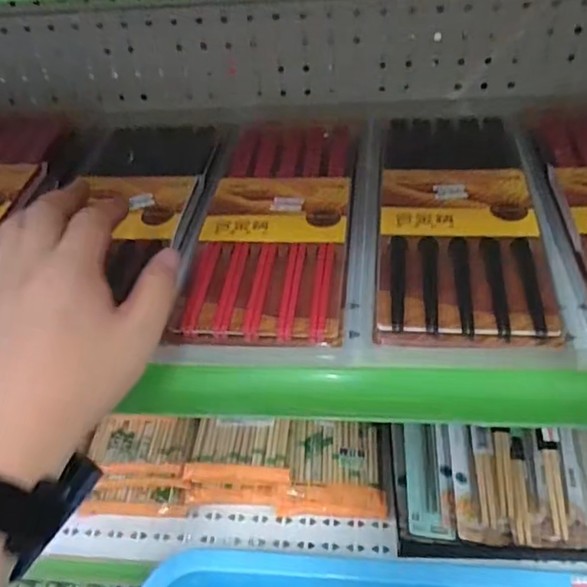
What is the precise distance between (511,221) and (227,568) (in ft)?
1.376

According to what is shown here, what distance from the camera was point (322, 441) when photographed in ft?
2.089

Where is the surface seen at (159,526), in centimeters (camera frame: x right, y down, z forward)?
(-14.0, 24.4, 61.2)

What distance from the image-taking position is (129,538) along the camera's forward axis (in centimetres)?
60.9

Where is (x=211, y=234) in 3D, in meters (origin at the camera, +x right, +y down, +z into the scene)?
(-0.058, -0.041, 0.412)

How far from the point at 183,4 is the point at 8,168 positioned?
0.755ft

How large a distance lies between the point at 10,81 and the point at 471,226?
20.06 inches

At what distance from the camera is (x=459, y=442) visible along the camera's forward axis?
0.617m

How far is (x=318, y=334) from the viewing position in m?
0.346

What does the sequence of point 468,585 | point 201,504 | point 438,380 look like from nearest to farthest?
point 438,380 → point 468,585 → point 201,504

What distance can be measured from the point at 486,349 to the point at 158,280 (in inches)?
7.50

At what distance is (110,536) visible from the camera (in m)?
0.610

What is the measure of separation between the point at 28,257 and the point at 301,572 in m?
0.426

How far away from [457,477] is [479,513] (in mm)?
40

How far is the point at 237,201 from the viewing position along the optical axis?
437mm

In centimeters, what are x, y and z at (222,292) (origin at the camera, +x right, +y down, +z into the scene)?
(-4.5, -0.1, 37.3)

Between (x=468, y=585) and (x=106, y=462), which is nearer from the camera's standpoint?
(x=468, y=585)

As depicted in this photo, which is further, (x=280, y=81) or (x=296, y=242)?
(x=280, y=81)

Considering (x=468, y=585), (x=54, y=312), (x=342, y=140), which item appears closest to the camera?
(x=54, y=312)

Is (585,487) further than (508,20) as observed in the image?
Yes

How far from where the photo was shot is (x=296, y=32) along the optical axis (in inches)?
22.04

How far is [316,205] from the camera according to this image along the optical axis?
42.2cm

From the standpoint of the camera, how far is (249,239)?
0.407 metres
